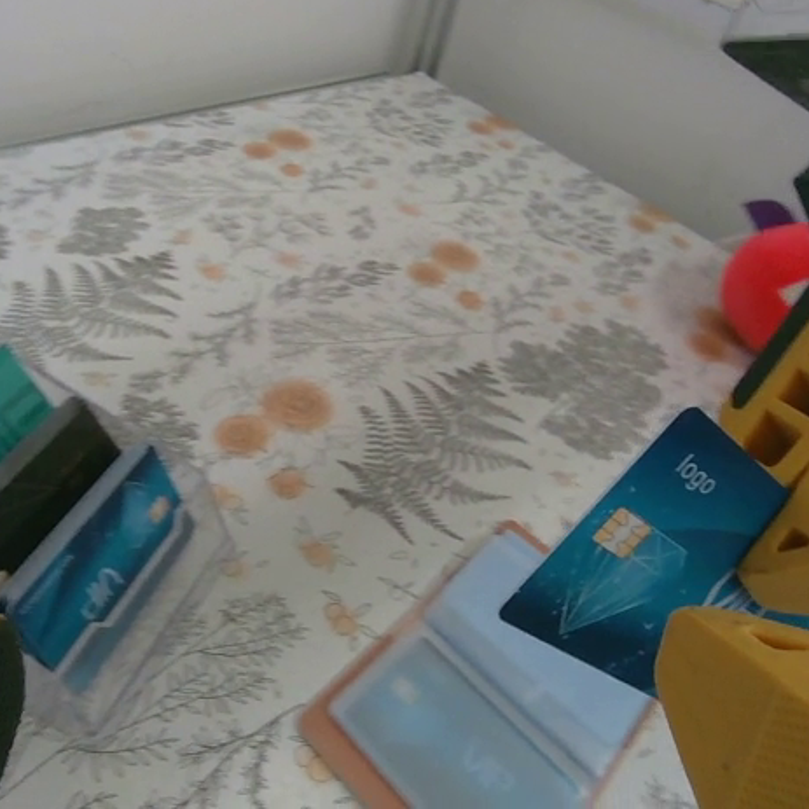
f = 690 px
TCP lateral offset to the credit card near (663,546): 7 cm right
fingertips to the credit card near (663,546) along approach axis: 4 cm
